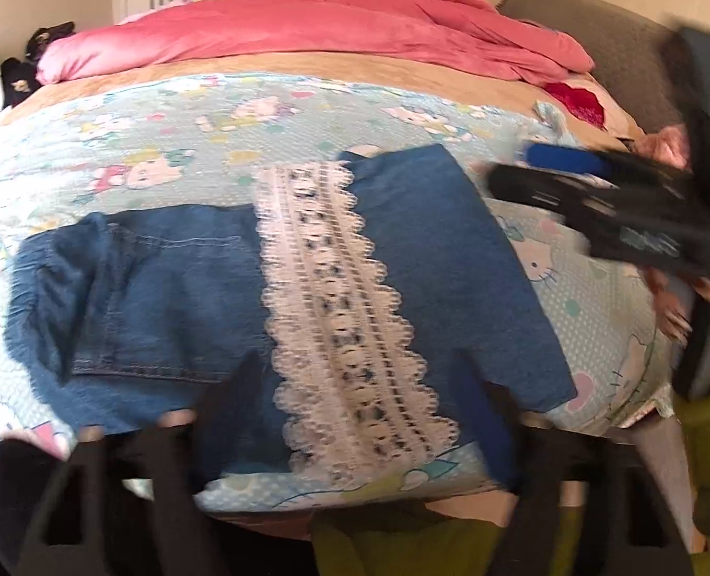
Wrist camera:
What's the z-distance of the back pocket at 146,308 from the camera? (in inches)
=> Roughly 6.0 in.
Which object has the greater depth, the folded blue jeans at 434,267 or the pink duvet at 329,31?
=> The pink duvet.
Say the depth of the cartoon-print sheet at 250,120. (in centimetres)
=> Roughly 33.7 cm.
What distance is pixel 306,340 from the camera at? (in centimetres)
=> Roughly 16.2 cm.
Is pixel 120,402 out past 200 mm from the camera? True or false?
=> False.
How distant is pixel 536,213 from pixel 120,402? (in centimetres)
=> Roughly 37.1 cm.
